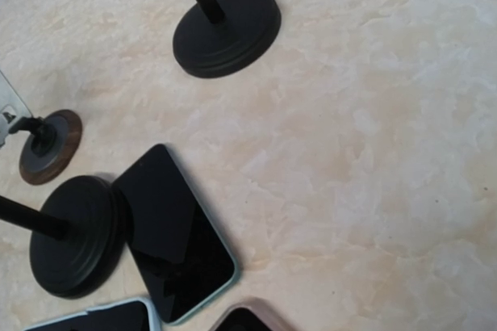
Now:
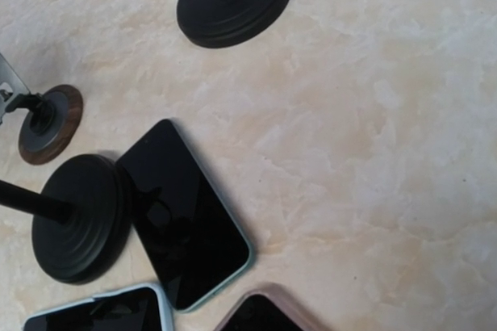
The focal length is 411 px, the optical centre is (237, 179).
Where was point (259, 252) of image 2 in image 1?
[244, 268]
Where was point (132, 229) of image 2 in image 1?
[126, 246]
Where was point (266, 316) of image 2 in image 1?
[249, 328]
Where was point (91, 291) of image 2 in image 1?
[85, 305]
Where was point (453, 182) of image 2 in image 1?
[426, 202]
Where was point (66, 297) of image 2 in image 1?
[61, 311]
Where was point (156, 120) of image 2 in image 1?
[151, 145]
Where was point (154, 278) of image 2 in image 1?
[145, 292]
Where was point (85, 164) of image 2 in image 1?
[82, 184]
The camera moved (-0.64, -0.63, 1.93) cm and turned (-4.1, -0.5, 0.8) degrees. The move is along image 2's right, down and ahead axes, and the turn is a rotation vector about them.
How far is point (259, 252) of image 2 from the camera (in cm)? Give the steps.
In image 1: (244, 268)
Lens distortion: small
With the camera's turn undone = (244, 268) rotated by (4.1, 0.5, -0.8) degrees = (249, 238)
Parallax in y = 238 − 252 = -14 px
Pixels from centre = 238 − 179 = 59 px
Depth = (focal length × move down − pixels from centre × move ahead) ÷ parallax = (411 × (-0.63) − 59 × 1.93) ÷ (-14) = (-258.93 − 113.87) ÷ (-14) = -372.8 ÷ (-14) = 26.6 cm
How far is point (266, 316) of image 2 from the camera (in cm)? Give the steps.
In image 1: (249, 328)
Lens distortion: too large to triangulate
Depth by eye ≈ 24.0 cm
